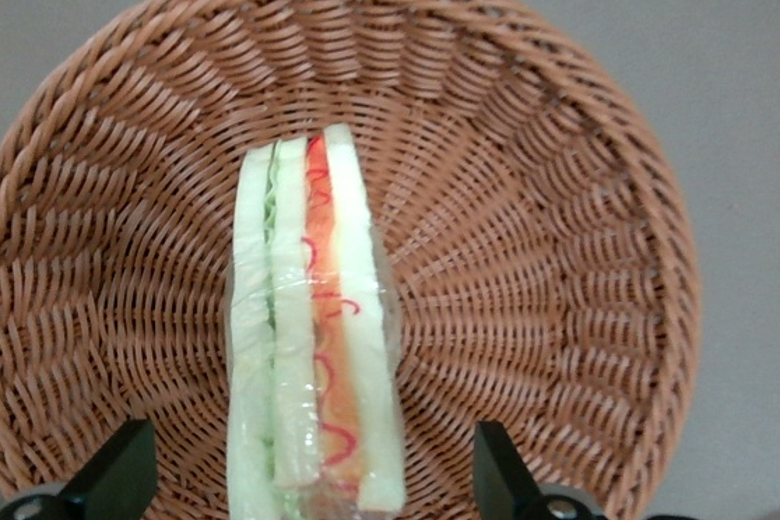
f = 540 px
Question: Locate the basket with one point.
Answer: <537, 195>

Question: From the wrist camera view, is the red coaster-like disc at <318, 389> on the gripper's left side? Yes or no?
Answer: not in view

